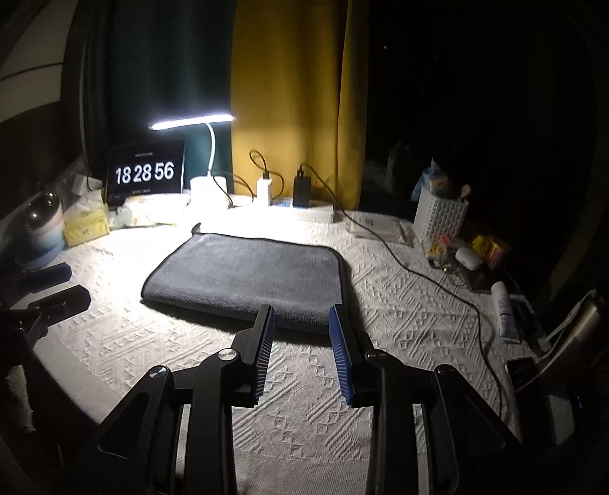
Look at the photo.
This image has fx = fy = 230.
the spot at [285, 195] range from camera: 58.7 centimetres
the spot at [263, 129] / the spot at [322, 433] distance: 57.0 centimetres
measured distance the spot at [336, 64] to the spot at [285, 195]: 34.4 centimetres
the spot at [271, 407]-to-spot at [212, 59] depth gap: 20.6 centimetres
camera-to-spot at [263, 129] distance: 49.6 centimetres
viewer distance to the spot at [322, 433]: 17.5 centimetres
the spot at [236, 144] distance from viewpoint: 53.2 centimetres
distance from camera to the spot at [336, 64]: 36.6 centimetres
